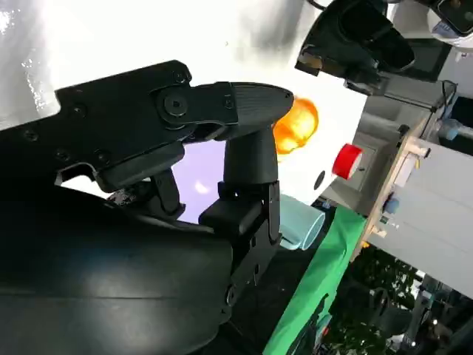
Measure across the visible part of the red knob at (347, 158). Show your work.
Real span ≈ 9.8 cm
Edges: (339, 176), (354, 145)
Span in the image = √((354 − 339)² + (176 − 145)²) = 34 px
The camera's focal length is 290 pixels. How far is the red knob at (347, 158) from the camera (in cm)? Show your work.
Distance from the camera = focal length × real span ÷ span in the image = 290 × 9.8 ÷ 34 = 83.6 cm
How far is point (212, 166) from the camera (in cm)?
33.3
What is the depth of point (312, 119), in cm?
44.0
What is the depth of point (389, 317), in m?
2.000
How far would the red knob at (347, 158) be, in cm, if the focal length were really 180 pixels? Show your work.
Distance from the camera = focal length × real span ÷ span in the image = 180 × 9.8 ÷ 34 = 51.9 cm
